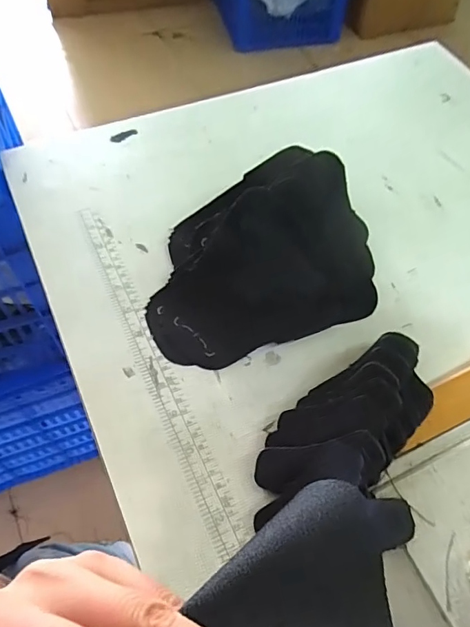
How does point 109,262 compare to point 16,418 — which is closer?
point 109,262

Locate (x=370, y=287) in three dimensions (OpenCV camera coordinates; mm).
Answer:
(112, -18, 388)

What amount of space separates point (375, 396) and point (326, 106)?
0.367m

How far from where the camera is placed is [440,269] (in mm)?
424

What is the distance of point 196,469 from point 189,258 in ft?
0.591

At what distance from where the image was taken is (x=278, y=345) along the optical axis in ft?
1.224

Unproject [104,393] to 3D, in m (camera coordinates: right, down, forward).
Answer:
(-0.099, 0.063, 0.354)

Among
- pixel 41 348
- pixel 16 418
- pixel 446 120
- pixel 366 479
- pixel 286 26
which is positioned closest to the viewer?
pixel 366 479

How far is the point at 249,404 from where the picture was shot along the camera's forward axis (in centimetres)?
34.5

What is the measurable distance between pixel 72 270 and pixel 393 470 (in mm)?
314

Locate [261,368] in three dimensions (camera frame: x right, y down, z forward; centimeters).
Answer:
(2.1, 4.5, 36.4)

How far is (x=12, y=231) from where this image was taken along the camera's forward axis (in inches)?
21.83

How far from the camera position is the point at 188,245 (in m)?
0.421

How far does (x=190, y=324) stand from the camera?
38.4 cm

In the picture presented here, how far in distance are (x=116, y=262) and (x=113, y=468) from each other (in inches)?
7.43

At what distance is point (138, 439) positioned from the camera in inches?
13.02

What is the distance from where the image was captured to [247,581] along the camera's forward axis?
16.2 centimetres

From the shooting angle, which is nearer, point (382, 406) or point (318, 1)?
point (382, 406)

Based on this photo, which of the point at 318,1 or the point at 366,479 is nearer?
the point at 366,479

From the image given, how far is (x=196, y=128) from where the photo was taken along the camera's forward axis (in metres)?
0.527

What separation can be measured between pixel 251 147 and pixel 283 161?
95mm

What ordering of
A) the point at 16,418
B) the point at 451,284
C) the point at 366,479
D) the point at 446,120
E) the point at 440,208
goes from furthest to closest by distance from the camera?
1. the point at 16,418
2. the point at 446,120
3. the point at 440,208
4. the point at 451,284
5. the point at 366,479

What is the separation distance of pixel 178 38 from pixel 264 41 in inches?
12.73
